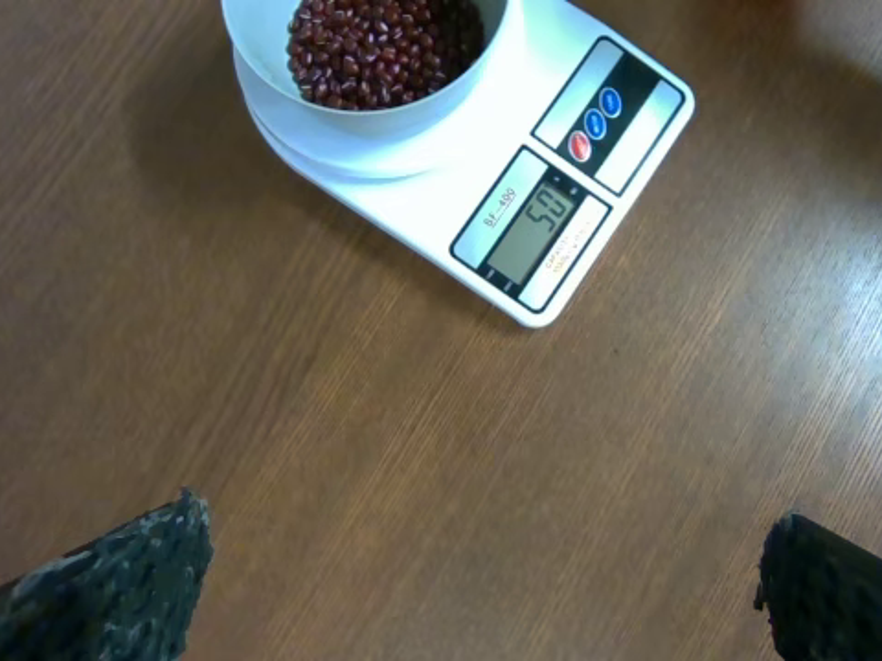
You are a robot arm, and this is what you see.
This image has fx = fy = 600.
The beans near (381,43): still ahead of the fingertips after they advance 7 inches in the direction they face? Write 1 for yes and 0 for no. -> 1
Using the camera on my hand, how far up or down is the beans near (381,43) from where I point, in inches? -> 2.8 up
How far past the fingertips, in the pointing direction, is the scale near (570,202), in inches? Just the number. -> 8.9
sideways offset the beans near (381,43) vs gripper
I need it in inches. -> 2.1 to the left
